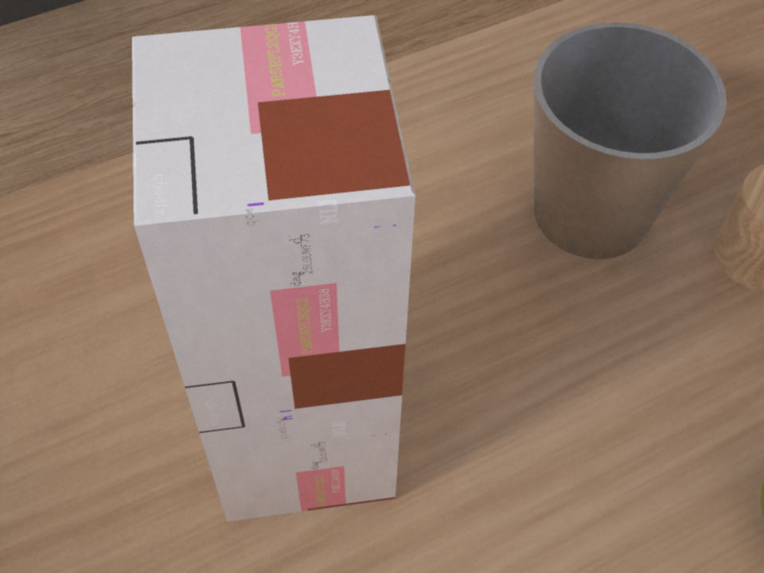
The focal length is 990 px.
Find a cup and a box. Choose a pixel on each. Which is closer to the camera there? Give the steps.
Cup: at (623, 112), depth ≈ 45.9 cm
Box: at (279, 252), depth ≈ 24.7 cm
Depths: 24.7 < 45.9
Closer to the camera: box
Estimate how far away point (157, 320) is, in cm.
43.8
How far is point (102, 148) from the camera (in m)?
1.66
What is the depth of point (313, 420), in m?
0.33
